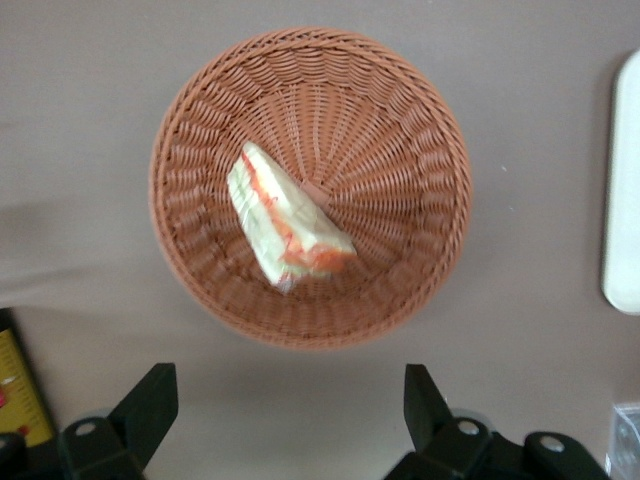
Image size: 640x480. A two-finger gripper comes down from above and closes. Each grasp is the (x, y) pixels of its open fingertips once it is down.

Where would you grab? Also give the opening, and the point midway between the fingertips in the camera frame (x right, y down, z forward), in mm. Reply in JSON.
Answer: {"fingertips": [[247, 263], [341, 222]], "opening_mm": 85, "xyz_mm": [-24, -1, 317]}

